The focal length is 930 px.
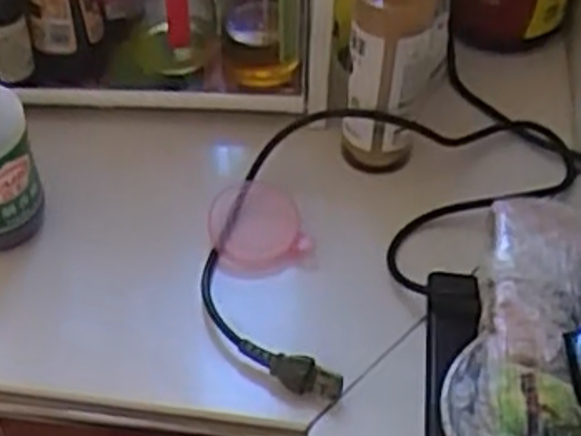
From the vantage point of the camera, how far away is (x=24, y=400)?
68.6 cm

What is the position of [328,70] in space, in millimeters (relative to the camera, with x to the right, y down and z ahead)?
(36, -143, 918)

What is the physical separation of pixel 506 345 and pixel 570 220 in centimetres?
11.6

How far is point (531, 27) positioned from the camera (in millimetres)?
918

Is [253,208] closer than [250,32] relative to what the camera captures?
Yes

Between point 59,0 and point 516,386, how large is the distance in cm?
52.8

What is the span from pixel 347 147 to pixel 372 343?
0.614ft

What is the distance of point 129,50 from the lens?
93.4 centimetres

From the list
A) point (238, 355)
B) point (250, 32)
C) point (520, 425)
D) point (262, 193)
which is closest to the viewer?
point (520, 425)

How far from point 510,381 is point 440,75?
0.417 metres

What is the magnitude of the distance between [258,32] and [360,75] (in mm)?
136

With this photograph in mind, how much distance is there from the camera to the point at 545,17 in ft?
3.048

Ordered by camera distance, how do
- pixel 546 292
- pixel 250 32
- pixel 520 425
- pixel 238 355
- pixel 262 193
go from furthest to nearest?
1. pixel 250 32
2. pixel 262 193
3. pixel 238 355
4. pixel 546 292
5. pixel 520 425

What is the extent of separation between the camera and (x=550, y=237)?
2.155 feet

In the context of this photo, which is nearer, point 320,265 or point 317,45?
point 320,265

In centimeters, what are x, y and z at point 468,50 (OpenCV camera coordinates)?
(17.2, -16.3, 94.4)

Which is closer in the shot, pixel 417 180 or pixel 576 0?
pixel 417 180

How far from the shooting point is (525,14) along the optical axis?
3.026ft

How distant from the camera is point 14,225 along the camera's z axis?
74.6 centimetres

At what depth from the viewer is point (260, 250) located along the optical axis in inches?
30.06

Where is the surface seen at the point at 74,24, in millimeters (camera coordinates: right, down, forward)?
(-202, -182, 857)

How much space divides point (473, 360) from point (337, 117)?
0.925 ft

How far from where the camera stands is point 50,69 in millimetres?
871
